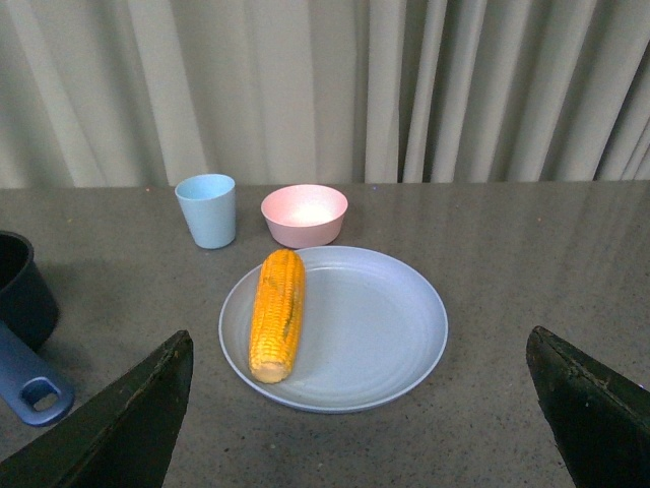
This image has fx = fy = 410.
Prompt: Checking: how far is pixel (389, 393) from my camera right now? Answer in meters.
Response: Roughly 0.342 m.

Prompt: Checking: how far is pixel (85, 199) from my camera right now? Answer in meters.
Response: Roughly 0.675 m.

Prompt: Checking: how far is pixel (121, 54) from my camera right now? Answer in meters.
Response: Roughly 0.615 m.

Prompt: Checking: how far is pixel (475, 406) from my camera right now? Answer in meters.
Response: Roughly 0.343 m.

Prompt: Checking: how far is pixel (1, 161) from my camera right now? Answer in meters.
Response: Roughly 0.692 m.

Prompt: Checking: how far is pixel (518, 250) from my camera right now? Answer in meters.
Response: Roughly 0.539 m.

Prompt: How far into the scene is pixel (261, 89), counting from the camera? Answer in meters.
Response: Roughly 0.628 m.

